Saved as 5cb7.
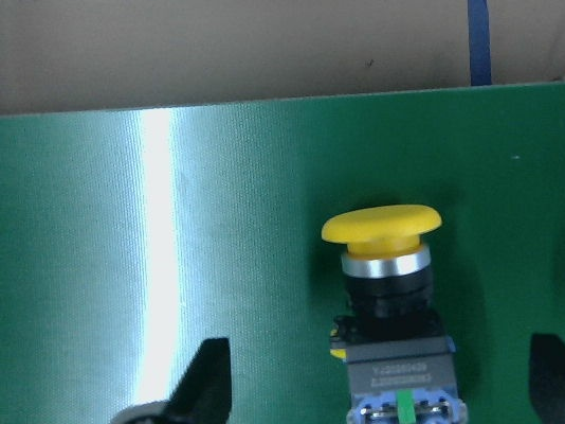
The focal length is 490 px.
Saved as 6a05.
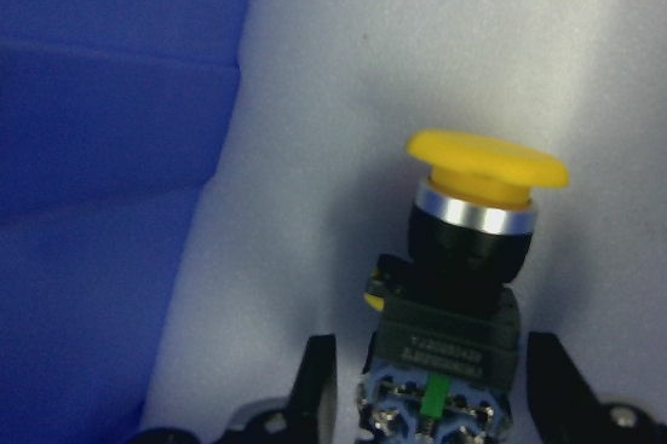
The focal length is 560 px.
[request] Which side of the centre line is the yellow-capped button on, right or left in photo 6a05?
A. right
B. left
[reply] A. right
